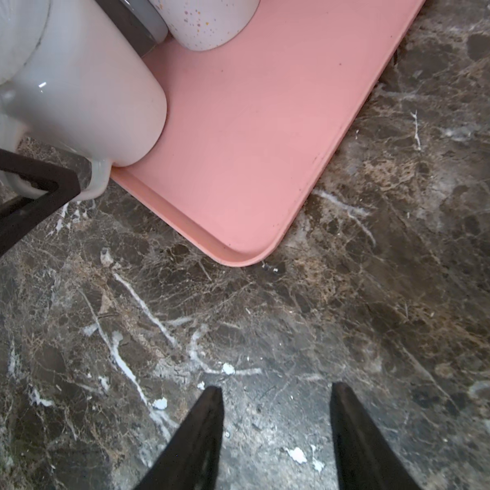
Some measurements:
Nudging the white mug at (58, 75) so it sits further from the image's vertical centre line means moving it which way, left or right? Answer in JSON. Answer: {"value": "left"}
Is the handle at (12, 130) most distant from the right or left edge of the photo? Answer in JSON. Answer: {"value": "right"}
